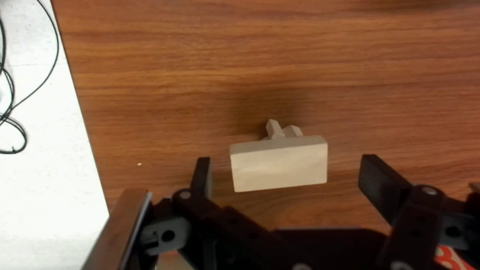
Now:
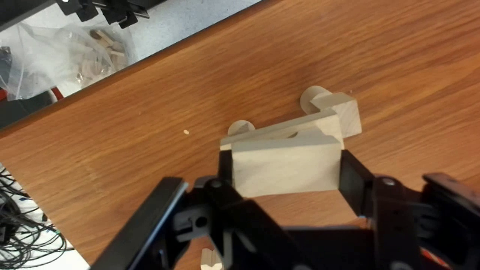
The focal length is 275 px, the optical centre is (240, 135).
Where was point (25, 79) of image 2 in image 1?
out of view
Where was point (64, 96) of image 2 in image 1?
out of view
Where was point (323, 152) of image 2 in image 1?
moved
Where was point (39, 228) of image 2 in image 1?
out of view
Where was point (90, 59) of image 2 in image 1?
out of view
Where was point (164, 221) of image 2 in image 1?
on the gripper
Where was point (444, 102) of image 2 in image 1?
out of view
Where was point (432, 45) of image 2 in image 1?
out of view
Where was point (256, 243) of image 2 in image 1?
on the gripper
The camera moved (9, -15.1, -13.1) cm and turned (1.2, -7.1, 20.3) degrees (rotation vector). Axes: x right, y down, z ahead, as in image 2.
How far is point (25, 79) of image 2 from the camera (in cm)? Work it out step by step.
Match in image 1: out of view, so can't triangulate
Depth by eye ~ 84.3 cm
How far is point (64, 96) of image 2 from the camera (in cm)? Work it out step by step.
Match in image 1: out of view, so can't triangulate
Depth by eye ~ 99.0 cm
